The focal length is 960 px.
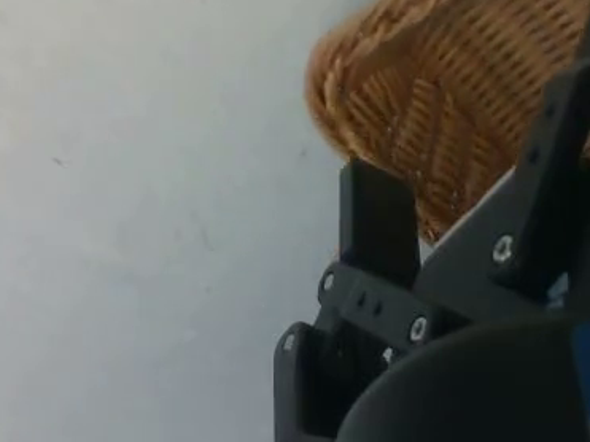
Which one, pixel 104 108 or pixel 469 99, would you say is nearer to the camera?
pixel 469 99

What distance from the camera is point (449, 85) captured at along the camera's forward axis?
408 mm

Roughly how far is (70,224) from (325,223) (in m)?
0.14

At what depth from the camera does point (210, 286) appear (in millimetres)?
535

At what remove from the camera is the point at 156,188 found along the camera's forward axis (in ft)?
1.61

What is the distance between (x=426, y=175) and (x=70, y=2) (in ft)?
0.57

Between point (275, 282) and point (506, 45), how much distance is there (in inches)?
7.71

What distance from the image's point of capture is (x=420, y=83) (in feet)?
1.32

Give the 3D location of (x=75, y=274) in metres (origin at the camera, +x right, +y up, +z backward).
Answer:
(-0.120, -0.029, -0.544)

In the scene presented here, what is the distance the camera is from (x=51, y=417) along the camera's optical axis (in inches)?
25.24

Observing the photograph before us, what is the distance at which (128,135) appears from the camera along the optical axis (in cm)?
47.2

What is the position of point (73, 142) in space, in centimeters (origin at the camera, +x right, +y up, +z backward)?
(-10.7, 3.9, -48.0)

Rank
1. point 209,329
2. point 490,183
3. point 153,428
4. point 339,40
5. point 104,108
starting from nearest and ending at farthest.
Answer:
point 339,40 → point 490,183 → point 104,108 → point 209,329 → point 153,428

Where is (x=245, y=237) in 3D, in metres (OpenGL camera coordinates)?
(-0.025, -0.009, -0.505)

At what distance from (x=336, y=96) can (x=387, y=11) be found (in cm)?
4.1

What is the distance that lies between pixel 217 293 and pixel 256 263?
0.116 feet

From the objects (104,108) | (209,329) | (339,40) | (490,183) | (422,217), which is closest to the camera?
(339,40)

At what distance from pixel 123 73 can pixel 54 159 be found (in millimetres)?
69

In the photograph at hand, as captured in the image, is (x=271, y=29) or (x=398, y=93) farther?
(x=271, y=29)

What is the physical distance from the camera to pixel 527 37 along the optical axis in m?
0.39

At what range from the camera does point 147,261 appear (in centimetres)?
52.8

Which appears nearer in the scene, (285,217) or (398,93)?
(398,93)

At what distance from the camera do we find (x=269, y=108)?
1.467ft
